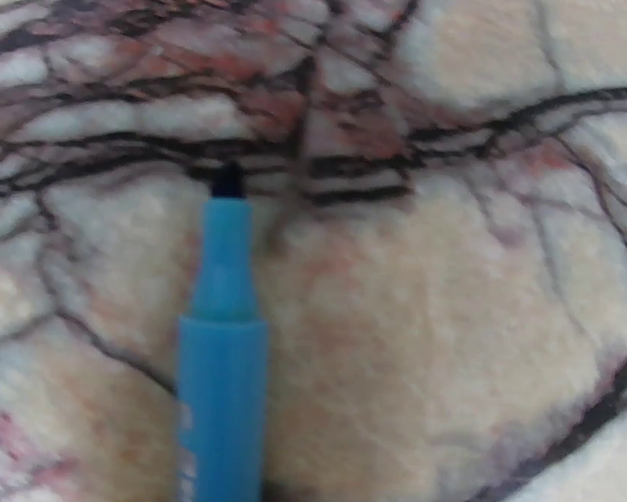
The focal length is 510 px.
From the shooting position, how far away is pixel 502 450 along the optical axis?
101mm

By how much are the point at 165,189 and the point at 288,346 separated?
36 mm

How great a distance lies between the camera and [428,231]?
0.319 ft

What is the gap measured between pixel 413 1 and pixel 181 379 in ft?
0.286

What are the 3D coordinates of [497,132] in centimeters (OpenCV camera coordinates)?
(3.9, -2.4, 10.0)

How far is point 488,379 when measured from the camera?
0.100 metres

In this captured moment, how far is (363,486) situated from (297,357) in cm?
3.1

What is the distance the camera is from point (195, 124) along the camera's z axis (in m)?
0.090

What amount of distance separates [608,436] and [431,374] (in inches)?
2.36

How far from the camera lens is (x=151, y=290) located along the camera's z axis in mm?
89

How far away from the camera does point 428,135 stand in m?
0.097

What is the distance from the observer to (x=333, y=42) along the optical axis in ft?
0.309

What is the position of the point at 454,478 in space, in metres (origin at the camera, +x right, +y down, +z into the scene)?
(0.032, 0.048, 0.099)

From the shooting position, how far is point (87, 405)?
0.087 metres
